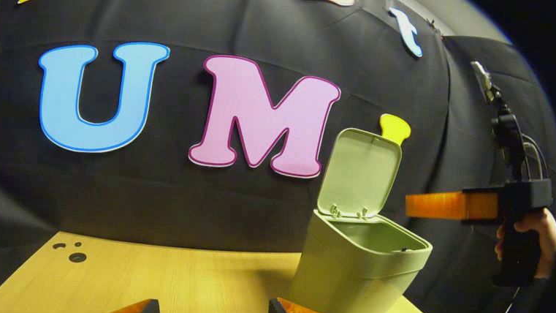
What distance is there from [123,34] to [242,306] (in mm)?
774

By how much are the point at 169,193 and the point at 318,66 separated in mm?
541

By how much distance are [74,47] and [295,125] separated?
23.03 inches

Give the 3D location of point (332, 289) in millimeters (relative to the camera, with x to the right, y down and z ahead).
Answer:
(104, 234, 320)

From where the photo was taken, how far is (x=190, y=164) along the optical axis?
517mm

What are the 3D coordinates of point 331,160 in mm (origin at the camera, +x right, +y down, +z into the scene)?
(103, 6, 446)

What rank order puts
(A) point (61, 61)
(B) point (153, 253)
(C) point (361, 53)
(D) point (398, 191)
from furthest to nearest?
1. (D) point (398, 191)
2. (C) point (361, 53)
3. (B) point (153, 253)
4. (A) point (61, 61)

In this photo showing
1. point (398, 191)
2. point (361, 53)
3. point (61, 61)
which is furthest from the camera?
point (398, 191)

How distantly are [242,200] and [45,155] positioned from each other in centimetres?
53.7

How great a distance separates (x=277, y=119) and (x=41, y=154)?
23.61 inches

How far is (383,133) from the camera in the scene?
2.360 ft

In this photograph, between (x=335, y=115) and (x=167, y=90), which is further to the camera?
(x=335, y=115)

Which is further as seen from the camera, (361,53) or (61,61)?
(361,53)

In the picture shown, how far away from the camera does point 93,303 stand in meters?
0.272

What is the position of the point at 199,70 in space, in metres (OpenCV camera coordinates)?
(-0.160, -0.227, 0.477)

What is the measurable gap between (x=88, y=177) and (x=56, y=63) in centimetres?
34.9

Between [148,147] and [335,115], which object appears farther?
[335,115]

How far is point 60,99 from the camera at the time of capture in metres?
0.349

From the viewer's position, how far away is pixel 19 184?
0.325 m

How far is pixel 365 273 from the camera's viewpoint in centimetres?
29.0

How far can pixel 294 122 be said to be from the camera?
580 mm

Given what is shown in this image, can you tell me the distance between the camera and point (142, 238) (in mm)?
535

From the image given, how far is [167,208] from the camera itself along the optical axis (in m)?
0.531
